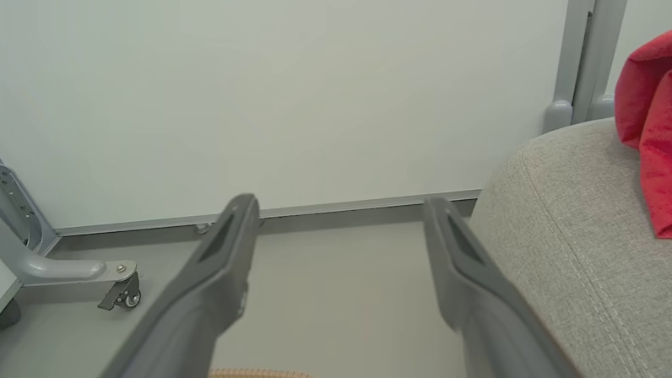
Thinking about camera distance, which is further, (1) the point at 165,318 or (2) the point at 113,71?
(2) the point at 113,71

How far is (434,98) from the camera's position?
65.2 cm

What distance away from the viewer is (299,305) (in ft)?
2.290

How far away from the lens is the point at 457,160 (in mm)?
720

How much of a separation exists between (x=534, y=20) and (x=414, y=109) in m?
0.210

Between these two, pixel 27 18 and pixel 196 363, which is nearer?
pixel 196 363

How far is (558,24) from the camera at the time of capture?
58.3 centimetres

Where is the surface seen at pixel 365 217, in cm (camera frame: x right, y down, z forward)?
(6.0, 5.9, 85.3)

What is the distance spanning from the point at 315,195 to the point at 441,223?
0.676 metres

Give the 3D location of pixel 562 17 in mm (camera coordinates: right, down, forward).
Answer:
(321, -243, 577)

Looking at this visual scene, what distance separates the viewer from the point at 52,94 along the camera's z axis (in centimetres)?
65.9

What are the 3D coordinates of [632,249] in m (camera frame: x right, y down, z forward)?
(0.188, 0.038, 0.264)

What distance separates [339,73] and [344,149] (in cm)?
13.7

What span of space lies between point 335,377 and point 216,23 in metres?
0.536

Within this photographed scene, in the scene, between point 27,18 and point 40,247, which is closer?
point 27,18

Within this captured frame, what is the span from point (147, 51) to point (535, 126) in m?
0.627

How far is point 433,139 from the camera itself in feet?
2.284

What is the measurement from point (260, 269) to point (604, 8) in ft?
2.255

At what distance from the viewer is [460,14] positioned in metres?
0.578

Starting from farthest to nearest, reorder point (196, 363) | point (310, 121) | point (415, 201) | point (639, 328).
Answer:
point (415, 201)
point (310, 121)
point (639, 328)
point (196, 363)

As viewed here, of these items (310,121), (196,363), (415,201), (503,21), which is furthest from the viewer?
(415,201)

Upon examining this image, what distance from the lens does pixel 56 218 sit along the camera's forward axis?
817mm

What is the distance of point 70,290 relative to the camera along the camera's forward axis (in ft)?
2.475
